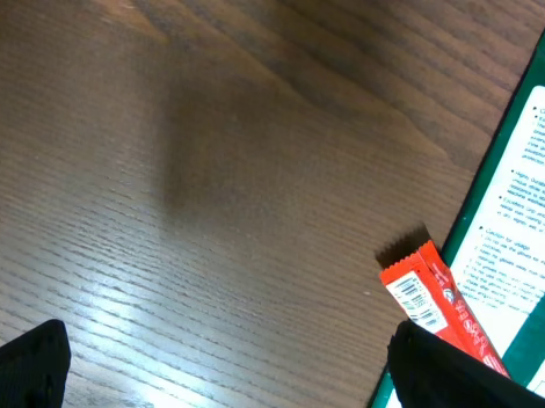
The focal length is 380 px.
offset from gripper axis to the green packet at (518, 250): 0.153 meters to the right and 0.033 meters down.
